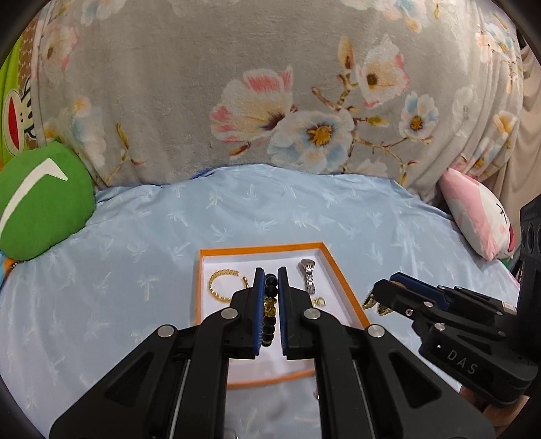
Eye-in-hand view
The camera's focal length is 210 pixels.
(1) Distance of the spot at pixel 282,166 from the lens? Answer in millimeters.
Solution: Maybe 529mm.
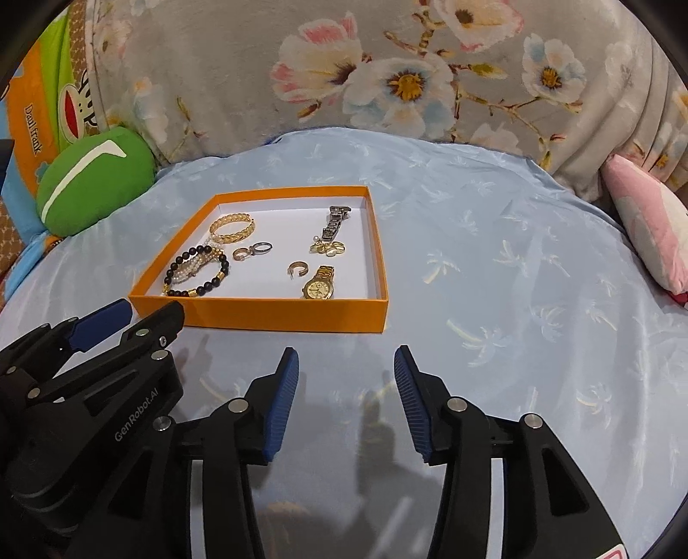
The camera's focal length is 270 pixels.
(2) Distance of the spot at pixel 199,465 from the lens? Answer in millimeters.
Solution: Maybe 108mm.
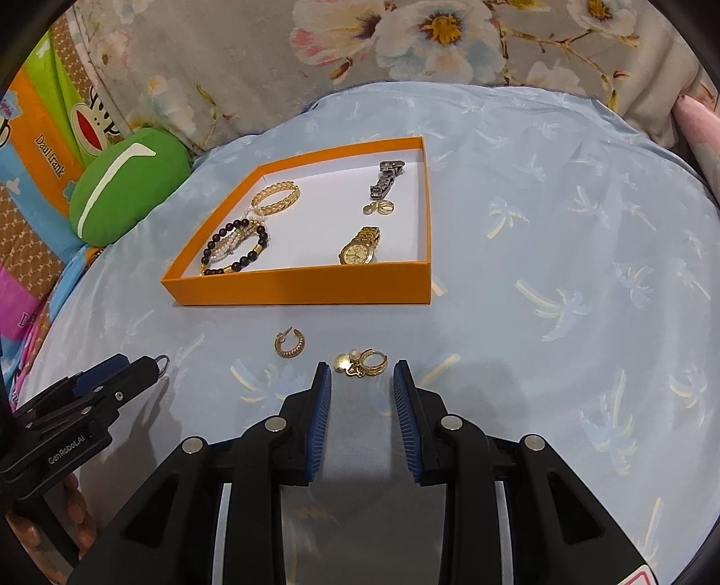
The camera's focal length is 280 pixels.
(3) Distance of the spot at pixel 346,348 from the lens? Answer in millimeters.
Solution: Maybe 149mm.
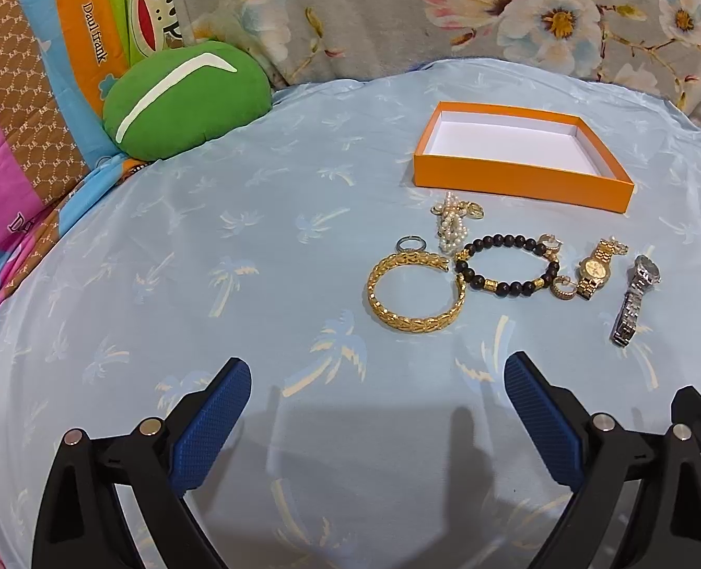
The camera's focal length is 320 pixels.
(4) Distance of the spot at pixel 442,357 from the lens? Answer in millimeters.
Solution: Maybe 155mm.
